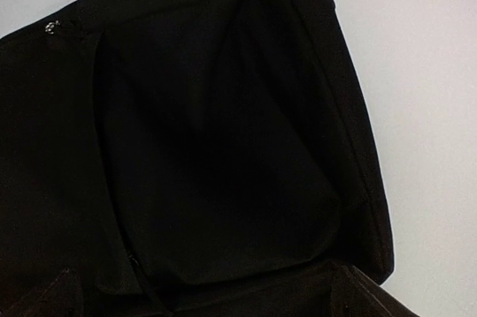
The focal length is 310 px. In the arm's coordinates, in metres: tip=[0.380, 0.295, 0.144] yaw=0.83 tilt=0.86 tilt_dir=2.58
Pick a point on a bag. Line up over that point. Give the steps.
Bag: pixel (161, 145)
Where the gripper would land: (247, 266)
Gap right in the picture ≈ -0.061 m
Gap up in the picture ≈ 0.088 m
Picture right, in the arm's axes = (cos(yaw), sin(yaw)) = (cos(0.83), sin(0.83)) = (0.675, 0.738)
Picture up, in the arm's axes = (-sin(yaw), cos(yaw)) = (-0.738, 0.675)
Move = gap right × picture right + gap up × picture up = -0.061 × (0.675, 0.738) + 0.088 × (-0.738, 0.675) = (-0.106, 0.014) m
New position = tip + move = (0.380, 0.295) + (-0.106, 0.014) = (0.274, 0.309) m
Distance to move = √((-0.106)² + 0.014²) = 0.107 m
Already lined up (within 0.02 m)? 0.107 ≥ 0.02, so no
